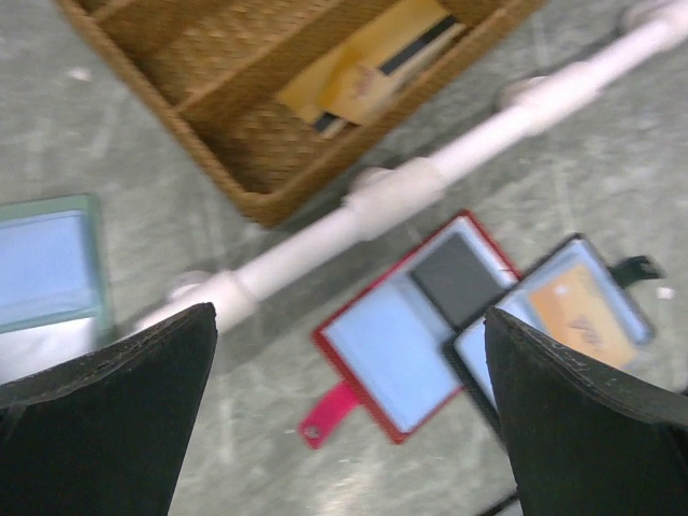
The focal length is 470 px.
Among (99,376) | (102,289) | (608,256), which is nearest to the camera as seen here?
(99,376)

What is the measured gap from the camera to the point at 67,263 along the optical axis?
13.14 inches

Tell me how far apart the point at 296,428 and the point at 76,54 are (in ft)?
1.092

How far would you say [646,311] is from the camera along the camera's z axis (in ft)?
1.207

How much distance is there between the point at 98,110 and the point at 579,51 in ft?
1.340

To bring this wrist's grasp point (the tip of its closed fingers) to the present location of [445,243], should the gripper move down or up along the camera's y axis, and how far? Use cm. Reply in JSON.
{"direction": "up", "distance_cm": 2.9}

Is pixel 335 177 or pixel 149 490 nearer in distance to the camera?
pixel 149 490

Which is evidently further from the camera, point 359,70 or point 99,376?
point 359,70

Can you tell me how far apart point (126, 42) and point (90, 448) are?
34.1 cm

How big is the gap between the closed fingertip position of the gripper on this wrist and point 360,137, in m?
0.195

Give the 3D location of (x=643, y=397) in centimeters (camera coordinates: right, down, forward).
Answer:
(5.1, 2.4, 7.5)

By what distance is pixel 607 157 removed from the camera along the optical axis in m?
0.388

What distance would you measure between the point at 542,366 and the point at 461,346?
0.243 meters

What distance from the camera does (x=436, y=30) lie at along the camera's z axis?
38.7 cm

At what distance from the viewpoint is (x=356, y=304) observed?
0.345 meters

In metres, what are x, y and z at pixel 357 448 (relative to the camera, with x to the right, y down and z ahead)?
(0.010, 0.139, 0.335)

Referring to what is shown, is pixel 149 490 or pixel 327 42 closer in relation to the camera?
pixel 149 490

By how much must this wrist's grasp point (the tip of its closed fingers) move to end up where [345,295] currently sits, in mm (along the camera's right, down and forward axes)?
(0, 10, 204)

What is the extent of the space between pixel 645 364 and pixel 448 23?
0.327m

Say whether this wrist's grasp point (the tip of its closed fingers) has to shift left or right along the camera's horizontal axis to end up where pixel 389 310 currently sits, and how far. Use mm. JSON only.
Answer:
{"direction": "right", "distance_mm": 33}

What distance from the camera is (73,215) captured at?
1.116ft

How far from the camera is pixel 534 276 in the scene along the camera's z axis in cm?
35.5

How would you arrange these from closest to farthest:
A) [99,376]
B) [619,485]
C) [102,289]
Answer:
[619,485], [99,376], [102,289]

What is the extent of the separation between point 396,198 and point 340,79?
0.131 meters

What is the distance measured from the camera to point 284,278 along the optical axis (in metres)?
0.299

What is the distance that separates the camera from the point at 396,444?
0.337m

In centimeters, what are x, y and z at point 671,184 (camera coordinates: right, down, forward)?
(28.6, -6.4, 38.8)
